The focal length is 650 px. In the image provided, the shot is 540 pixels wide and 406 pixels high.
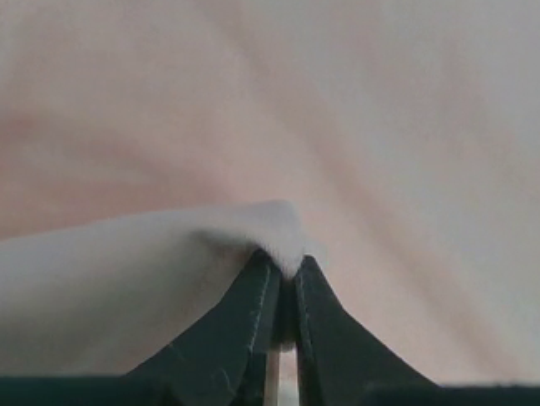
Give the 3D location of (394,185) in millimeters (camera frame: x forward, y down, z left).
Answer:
(257, -7, -49)

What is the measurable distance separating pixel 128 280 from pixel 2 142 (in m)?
0.070

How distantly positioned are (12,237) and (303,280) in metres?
0.152

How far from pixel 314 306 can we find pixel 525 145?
7.35 inches

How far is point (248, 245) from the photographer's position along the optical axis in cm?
21.1

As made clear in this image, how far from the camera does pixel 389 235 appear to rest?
0.850 ft

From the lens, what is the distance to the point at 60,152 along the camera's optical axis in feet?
0.776

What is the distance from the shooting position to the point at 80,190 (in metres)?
0.239

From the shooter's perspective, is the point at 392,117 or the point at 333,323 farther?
the point at 392,117

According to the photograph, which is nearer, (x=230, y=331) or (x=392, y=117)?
(x=230, y=331)

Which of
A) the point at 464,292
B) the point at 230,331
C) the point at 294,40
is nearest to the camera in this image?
the point at 230,331

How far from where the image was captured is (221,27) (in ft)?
0.782

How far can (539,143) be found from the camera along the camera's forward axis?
10.36 inches

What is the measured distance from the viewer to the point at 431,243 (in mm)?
262

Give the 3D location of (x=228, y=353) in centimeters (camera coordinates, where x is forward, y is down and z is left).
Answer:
(8.9, 2.0, 0.6)

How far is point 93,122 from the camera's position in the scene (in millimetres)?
237

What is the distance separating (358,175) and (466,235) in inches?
2.07

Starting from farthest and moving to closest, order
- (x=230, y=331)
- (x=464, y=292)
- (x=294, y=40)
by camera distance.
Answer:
(x=464, y=292)
(x=294, y=40)
(x=230, y=331)

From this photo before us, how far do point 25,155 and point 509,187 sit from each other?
0.616 feet

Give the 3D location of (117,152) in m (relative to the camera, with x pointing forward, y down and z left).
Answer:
(0.239, -0.019, 0.056)

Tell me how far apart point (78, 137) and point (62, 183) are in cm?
1.8

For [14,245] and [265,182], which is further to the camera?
[265,182]

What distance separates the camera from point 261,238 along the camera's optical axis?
0.685 feet
